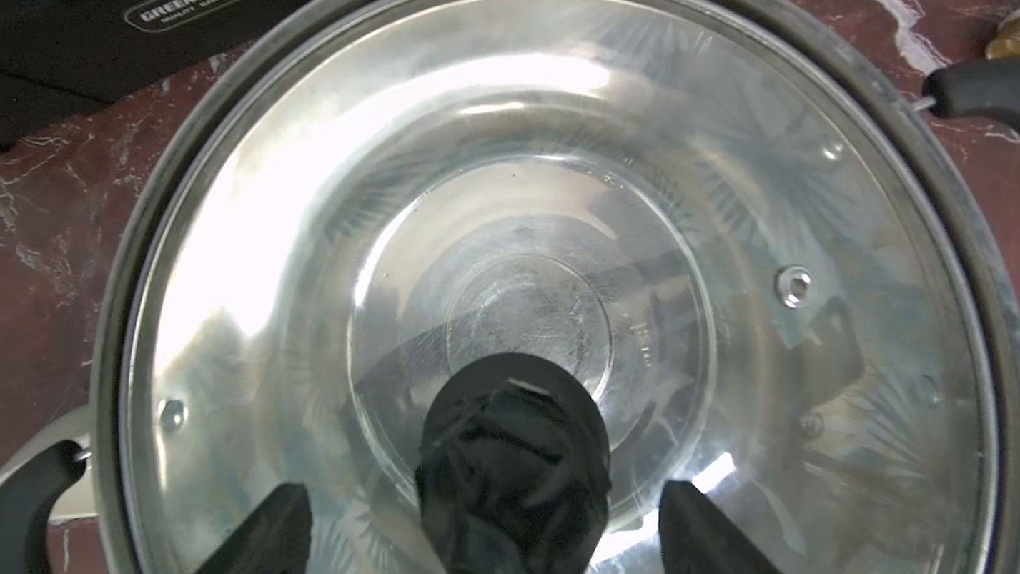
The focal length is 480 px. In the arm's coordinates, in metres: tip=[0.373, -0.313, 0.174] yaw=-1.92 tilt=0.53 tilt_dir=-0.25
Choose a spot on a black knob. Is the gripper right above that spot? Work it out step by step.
Black knob: pixel (495, 447)
Where the gripper would land: (501, 351)
Gap right in the image ≈ 0.003 m
Gap up in the image ≈ 0.011 m, ignoring height (the point only appears below the landing spot because of the viewpoint)
Image right, in the arm's axes = (cos(yaw), sin(yaw)) = (cos(-1.92), sin(-1.92)) = (-0.342, -0.940)
Image up, in the arm's axes = (-sin(yaw), cos(yaw)) = (0.940, -0.342)
Move = gap right × image right + gap up × image up = 0.003 × (-0.342, -0.940) + 0.011 × (0.940, -0.342) = (0.009, -0.007) m
New position = tip + move = (0.373, -0.313) + (0.009, -0.007) = (0.382, -0.320) m
Length of the move = √(0.009² + (-0.007)²) = 0.011 m
Lined up (within 0.02 m)? 0.011 < 0.02, so yes
